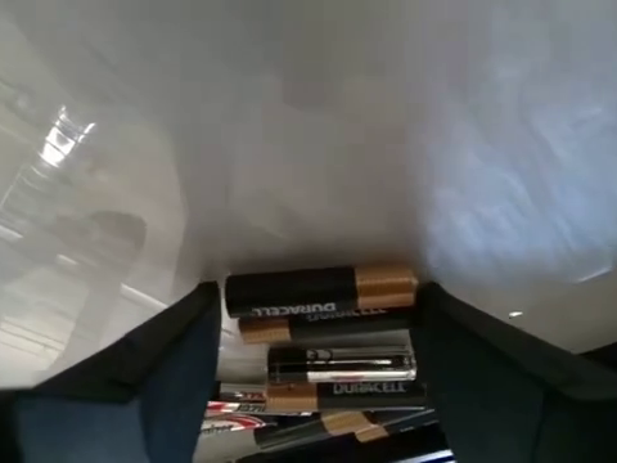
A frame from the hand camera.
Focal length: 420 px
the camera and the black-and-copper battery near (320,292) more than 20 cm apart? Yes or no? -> No.
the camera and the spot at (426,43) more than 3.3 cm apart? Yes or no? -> Yes.
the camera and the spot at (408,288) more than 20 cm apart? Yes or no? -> No.
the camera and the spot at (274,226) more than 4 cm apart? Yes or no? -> Yes.
